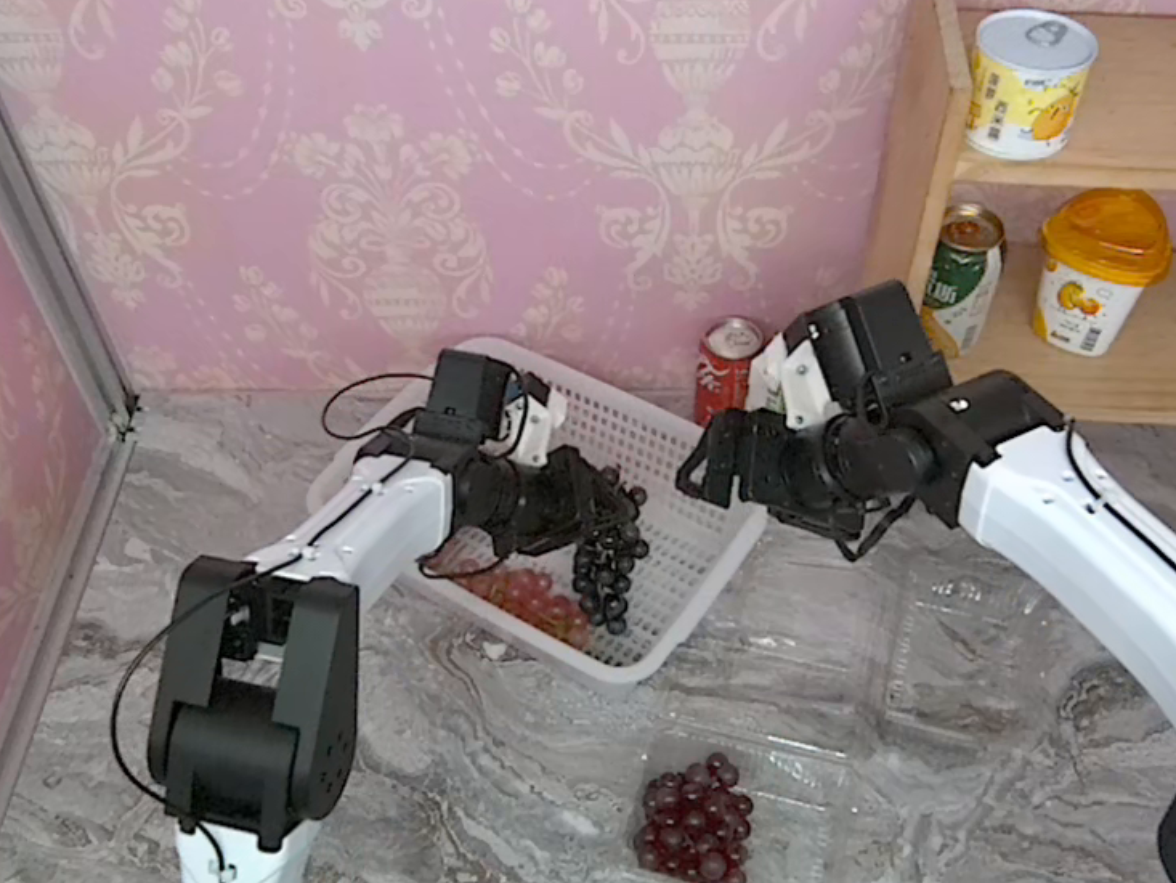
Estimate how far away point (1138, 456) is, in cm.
118.7
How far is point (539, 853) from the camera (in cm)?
92.2
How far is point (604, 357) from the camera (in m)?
1.23
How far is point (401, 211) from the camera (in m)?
1.09
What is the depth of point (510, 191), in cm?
107.2
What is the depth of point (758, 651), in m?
1.04
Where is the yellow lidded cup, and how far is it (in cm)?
(1101, 248), 89.6 cm
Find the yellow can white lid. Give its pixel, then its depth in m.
(1029, 73), 0.728 m
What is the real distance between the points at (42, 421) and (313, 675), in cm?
69.0
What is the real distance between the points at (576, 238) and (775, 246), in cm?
18.5
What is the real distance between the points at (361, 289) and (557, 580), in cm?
37.1
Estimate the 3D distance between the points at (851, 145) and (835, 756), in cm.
50.7
